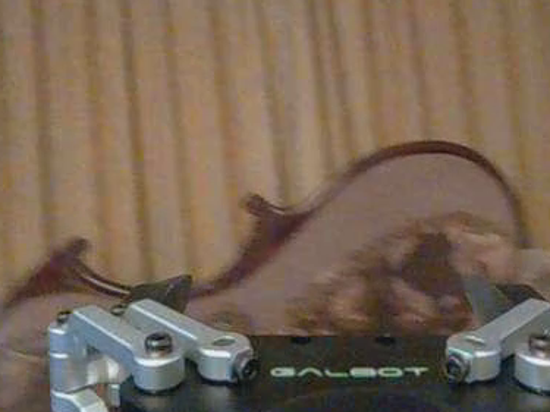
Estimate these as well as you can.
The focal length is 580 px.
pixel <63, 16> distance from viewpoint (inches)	89
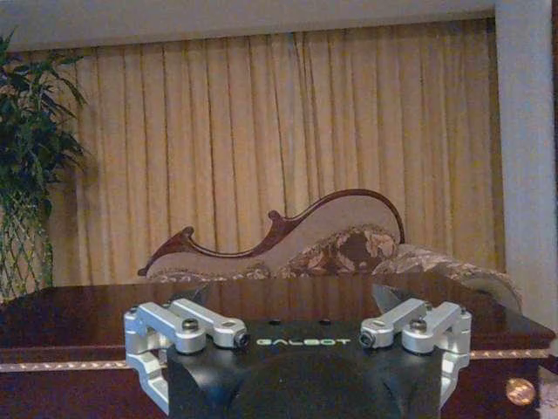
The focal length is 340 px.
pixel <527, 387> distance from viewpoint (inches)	22
